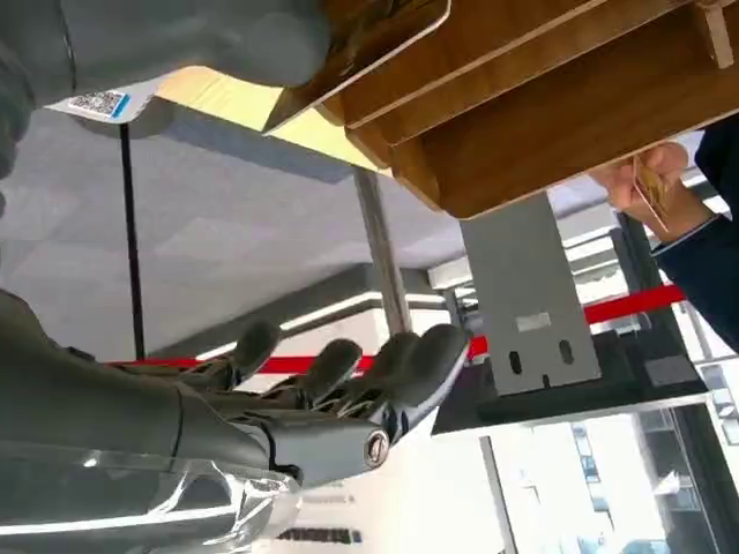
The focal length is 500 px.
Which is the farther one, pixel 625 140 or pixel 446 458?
pixel 446 458

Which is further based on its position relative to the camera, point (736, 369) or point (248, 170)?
point (736, 369)

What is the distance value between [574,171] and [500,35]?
5.4 centimetres

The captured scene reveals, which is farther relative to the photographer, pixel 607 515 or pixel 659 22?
pixel 607 515

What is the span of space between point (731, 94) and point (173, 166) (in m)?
1.824

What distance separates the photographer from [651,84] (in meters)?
0.160

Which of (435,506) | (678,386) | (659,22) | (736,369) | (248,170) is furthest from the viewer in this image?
(736,369)

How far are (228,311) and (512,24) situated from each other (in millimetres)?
3866

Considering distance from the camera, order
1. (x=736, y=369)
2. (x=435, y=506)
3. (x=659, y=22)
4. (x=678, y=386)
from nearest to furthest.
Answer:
1. (x=659, y=22)
2. (x=678, y=386)
3. (x=435, y=506)
4. (x=736, y=369)

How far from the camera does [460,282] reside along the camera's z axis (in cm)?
338.6

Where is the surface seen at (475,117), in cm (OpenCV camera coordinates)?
(4.0, -6.1, 19.4)

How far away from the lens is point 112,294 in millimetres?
3042

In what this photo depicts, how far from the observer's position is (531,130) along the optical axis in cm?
18.2

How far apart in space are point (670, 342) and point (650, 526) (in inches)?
118.77

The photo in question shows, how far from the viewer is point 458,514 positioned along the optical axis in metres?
2.735

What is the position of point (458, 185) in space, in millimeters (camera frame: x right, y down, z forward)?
(34, -35, 196)

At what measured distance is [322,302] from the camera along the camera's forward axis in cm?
331.5

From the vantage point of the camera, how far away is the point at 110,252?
2.411 m

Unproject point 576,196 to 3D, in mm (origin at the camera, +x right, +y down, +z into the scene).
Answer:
(1069, -416, 2665)

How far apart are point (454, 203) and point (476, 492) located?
3.050 meters

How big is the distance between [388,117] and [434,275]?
10.939 feet

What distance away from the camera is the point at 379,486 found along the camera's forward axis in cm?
263.2

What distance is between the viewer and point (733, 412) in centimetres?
337.2
